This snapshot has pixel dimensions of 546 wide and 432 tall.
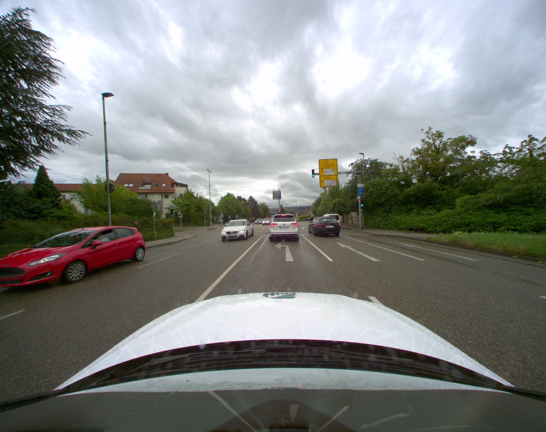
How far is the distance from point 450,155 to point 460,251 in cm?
1173

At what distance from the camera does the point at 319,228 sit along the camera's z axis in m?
13.9

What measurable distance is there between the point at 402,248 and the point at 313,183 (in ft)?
45.4

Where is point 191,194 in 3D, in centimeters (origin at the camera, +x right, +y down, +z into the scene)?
(-2055, -483, 4902)

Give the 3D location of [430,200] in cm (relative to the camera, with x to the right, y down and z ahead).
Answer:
(1472, -139, 1954)

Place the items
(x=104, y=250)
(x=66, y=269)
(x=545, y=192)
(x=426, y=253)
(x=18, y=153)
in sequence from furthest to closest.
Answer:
(x=545, y=192) > (x=18, y=153) > (x=426, y=253) > (x=104, y=250) > (x=66, y=269)

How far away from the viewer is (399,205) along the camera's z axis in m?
20.0

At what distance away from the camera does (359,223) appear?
26.6 meters

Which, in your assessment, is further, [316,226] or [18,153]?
[316,226]

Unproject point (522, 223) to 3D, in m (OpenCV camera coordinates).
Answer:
(13.92, 0.48, 11.59)

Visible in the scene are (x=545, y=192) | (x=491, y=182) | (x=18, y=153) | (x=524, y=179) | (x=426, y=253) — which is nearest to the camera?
(x=426, y=253)

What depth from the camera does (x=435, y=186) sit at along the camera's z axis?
1776 centimetres

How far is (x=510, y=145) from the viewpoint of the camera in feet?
43.3

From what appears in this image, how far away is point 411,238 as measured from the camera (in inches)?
502

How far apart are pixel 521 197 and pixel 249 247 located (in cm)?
1546

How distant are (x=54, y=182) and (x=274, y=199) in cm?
3598

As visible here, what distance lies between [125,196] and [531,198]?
99.3ft

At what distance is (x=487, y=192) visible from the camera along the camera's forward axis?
13.3 meters

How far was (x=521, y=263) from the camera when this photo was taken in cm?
617

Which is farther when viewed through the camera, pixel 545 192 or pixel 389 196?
pixel 389 196

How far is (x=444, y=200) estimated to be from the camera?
17.8 metres

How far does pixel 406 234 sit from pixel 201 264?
48.6ft

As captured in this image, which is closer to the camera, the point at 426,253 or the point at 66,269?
the point at 66,269
